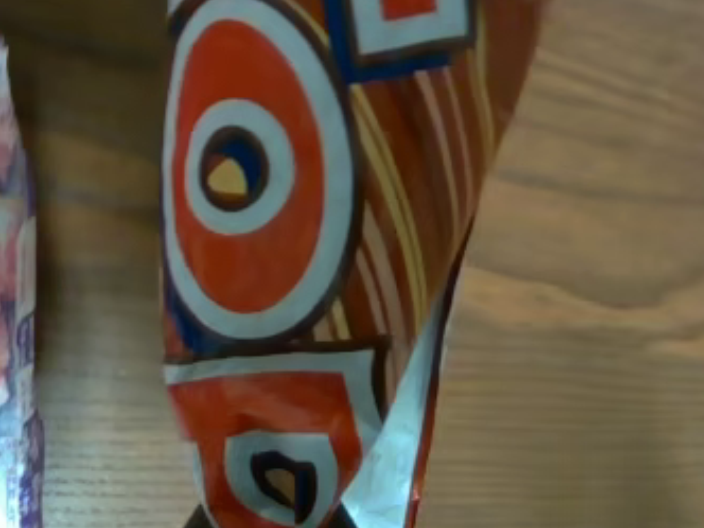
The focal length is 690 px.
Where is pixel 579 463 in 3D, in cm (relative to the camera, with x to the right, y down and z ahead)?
(8.0, 7.1, 25.5)

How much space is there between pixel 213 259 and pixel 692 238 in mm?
242

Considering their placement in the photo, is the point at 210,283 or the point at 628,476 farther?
the point at 628,476

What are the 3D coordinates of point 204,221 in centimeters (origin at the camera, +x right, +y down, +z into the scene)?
(-1.4, -0.4, 6.3)

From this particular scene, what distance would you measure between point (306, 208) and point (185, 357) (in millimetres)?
19

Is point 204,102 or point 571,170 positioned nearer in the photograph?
point 204,102

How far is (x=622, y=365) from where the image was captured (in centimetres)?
25.7

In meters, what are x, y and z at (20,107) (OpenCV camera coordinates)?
(-0.075, -0.036, 0.148)

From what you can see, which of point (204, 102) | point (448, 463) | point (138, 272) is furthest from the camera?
point (448, 463)

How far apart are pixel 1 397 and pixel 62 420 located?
2.56 inches

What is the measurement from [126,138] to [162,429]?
0.076 m

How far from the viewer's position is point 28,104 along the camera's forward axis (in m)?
0.149

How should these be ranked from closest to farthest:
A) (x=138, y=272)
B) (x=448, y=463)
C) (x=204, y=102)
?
(x=204, y=102) < (x=138, y=272) < (x=448, y=463)

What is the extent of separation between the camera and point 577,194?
9.17 inches

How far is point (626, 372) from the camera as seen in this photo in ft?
0.848

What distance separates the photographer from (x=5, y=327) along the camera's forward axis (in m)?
0.103

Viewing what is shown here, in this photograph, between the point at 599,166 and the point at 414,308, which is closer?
the point at 414,308

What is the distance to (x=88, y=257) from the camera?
0.160 metres

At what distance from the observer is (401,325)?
6.3 centimetres

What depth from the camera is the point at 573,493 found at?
256 millimetres

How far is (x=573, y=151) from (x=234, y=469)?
0.630 ft

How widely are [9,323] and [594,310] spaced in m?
0.197

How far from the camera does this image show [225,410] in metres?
0.063
